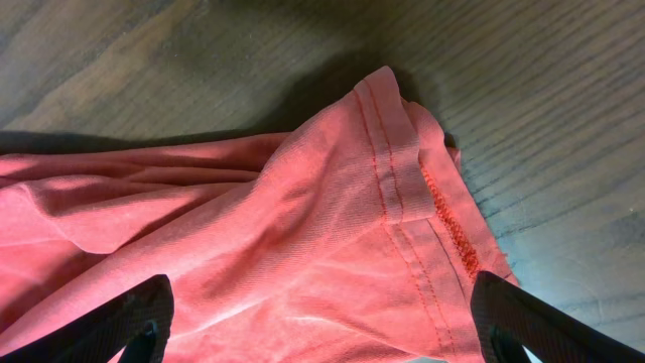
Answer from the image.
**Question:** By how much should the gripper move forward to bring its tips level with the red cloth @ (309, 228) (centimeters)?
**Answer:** 4.2 cm.

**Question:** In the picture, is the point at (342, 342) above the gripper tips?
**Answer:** No.

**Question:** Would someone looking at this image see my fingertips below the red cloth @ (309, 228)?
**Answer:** Yes.

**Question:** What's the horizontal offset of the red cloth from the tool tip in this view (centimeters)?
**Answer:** Approximately 0.4 cm to the left.

